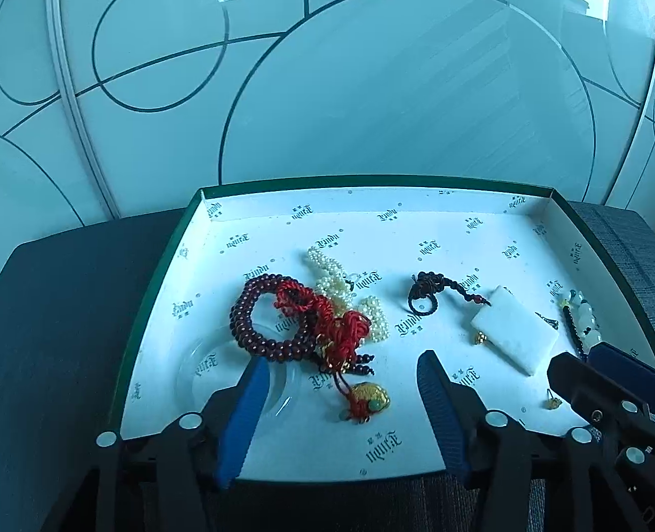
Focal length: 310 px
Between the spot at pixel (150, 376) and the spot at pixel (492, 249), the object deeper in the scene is the spot at pixel (492, 249).
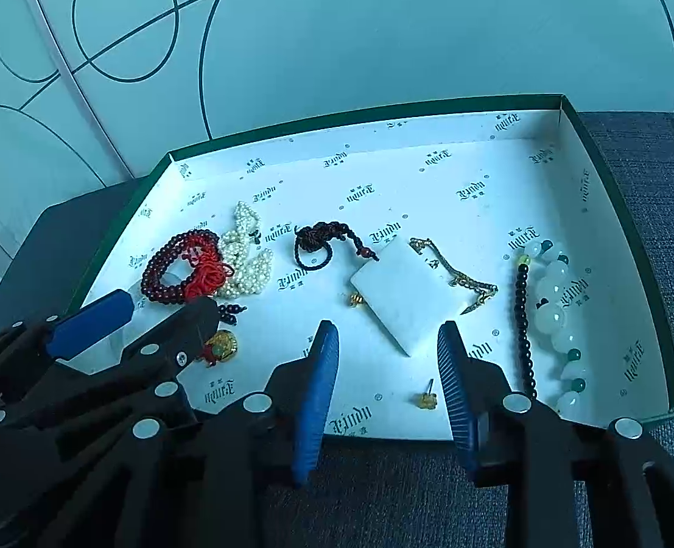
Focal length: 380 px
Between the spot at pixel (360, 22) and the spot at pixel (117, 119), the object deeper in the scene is the spot at pixel (117, 119).
